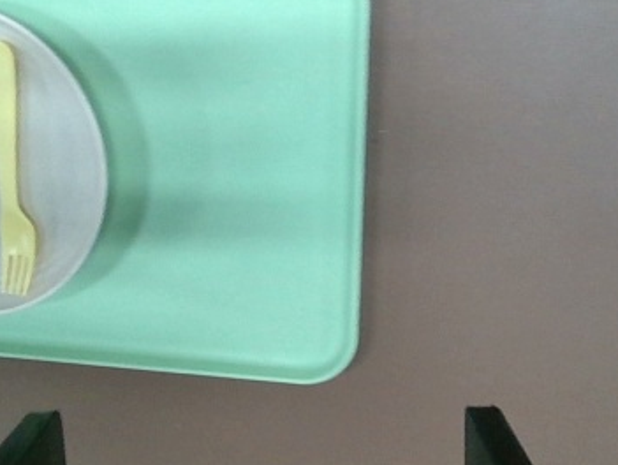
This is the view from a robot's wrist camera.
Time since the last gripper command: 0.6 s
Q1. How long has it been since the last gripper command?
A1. 0.6 s

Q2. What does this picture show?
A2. A pale yellow fork rests on a whitish round plate on a mint green tray, which sits on a plain brownish-grey surface, with two dark gripper tips at the bottom edge.

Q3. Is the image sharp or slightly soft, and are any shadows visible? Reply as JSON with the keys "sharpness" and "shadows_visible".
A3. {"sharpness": "slightly soft", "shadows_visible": true}

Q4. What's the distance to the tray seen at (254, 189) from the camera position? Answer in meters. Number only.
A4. 0.415

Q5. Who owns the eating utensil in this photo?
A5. Can't tell from the photo.

